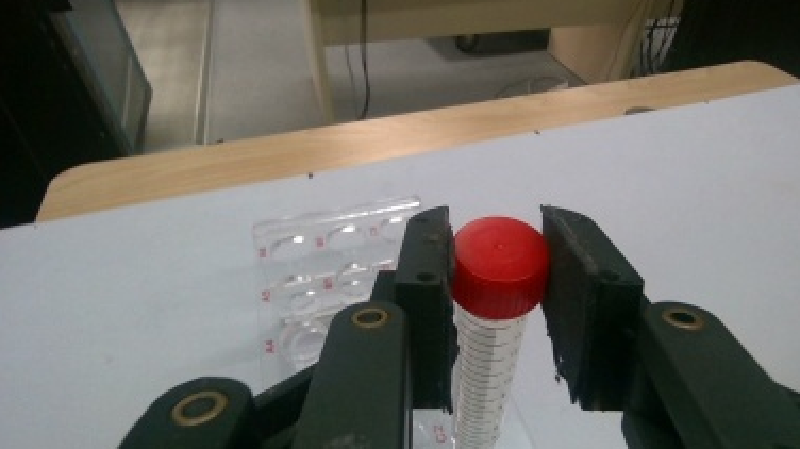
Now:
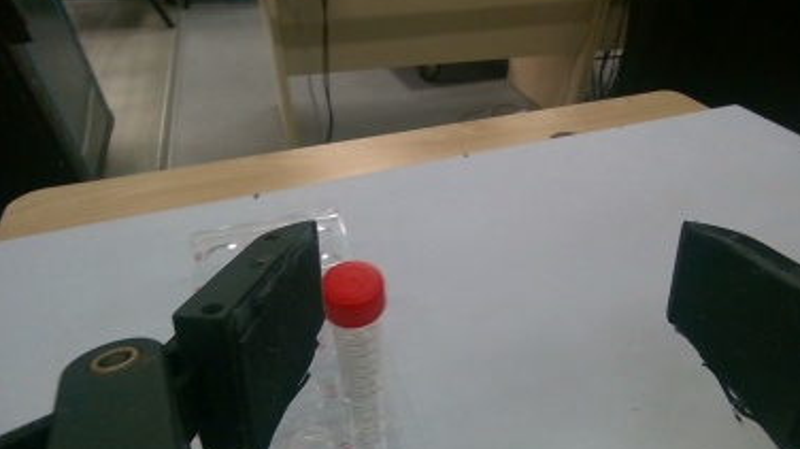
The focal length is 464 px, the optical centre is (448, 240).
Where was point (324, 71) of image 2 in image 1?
[362, 40]
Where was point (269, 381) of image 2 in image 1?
on the gripper
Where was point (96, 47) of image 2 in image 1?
[133, 17]
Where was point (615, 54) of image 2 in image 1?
[668, 23]
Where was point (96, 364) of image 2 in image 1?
on the gripper
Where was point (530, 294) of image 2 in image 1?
hidden
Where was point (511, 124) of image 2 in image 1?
[580, 98]
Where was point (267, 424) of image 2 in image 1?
on the gripper
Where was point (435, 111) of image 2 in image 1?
[472, 84]
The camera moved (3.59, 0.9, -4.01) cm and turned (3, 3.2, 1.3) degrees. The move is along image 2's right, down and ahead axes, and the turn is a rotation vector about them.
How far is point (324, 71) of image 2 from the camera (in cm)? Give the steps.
Match in image 1: (362, 40)
Lens distortion: small
Without the rotation = (362, 40) rotated by (-3, -3.2, -1.3) degrees = (333, 68)
Parallax in x = 333 − 324 = 9 px, too small to triangulate
Depth ≈ 145.9 cm
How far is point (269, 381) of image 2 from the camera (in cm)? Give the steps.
Match in image 1: it moves with the camera, so can't triangulate
Depth ≈ 7.3 cm
